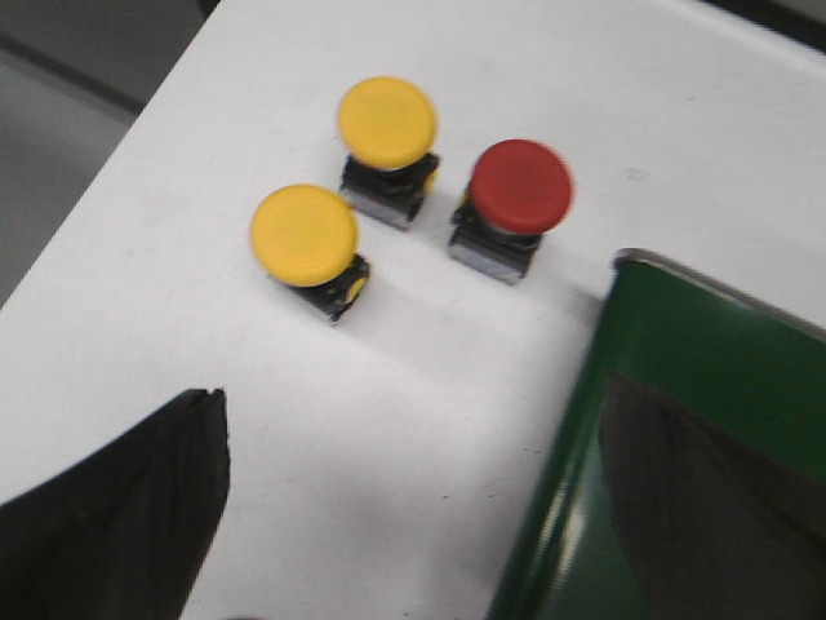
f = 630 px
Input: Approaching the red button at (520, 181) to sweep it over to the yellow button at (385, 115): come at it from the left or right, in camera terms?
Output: right
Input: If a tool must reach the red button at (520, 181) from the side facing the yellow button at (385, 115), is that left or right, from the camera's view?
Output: left
